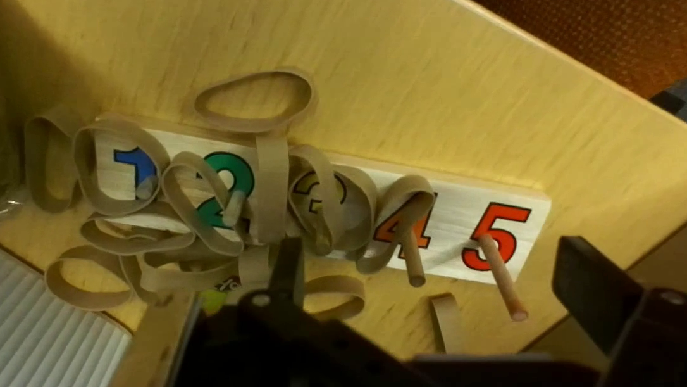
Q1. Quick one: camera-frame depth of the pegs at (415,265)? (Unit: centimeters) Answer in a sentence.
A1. Relative to the camera, the pegs at (415,265) sit at a depth of 20 centimetres.

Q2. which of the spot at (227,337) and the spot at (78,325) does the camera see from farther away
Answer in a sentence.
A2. Between the spot at (227,337) and the spot at (78,325), the more distant from the lens is the spot at (78,325).

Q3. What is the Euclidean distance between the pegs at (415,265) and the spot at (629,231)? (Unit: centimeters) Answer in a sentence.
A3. The real-world distance between the pegs at (415,265) and the spot at (629,231) is approximately 13 centimetres.

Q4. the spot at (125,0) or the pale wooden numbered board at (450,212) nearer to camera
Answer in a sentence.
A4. Of the spot at (125,0) and the pale wooden numbered board at (450,212), the shallower in depth is the spot at (125,0).

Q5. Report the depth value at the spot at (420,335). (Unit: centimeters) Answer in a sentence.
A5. The camera is separated from the spot at (420,335) by 28 centimetres.

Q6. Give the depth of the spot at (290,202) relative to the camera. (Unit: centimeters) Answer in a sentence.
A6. The z-distance from the camera to the spot at (290,202) is 22 centimetres.

